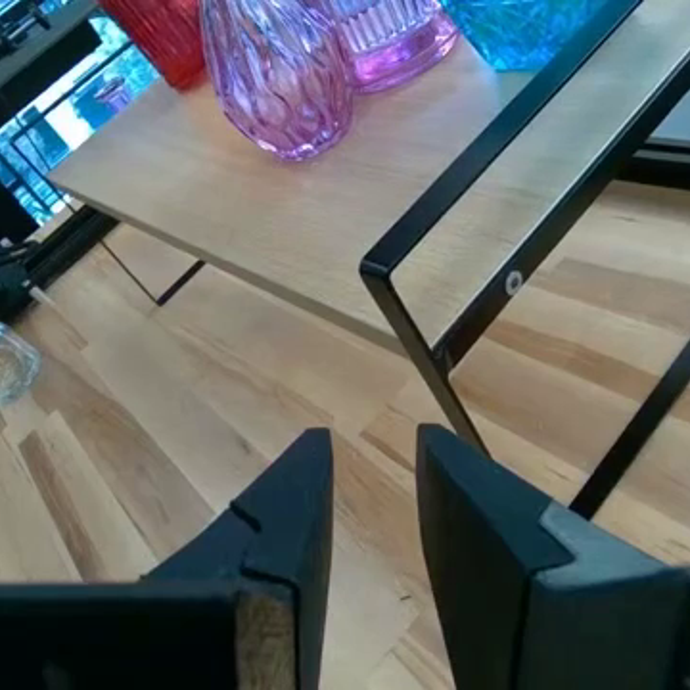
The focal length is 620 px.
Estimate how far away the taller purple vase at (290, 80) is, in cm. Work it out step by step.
Real size ≈ 5.8 cm
Edges: (213, 80), (349, 80)
Size in pixels = 349 − 213 = 136 px
Depth = focal length × real size ÷ size in pixels = 620 × 5.8 ÷ 136 = 26.4 cm
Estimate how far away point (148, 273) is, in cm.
61.2
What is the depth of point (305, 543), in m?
0.065
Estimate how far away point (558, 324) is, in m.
0.343
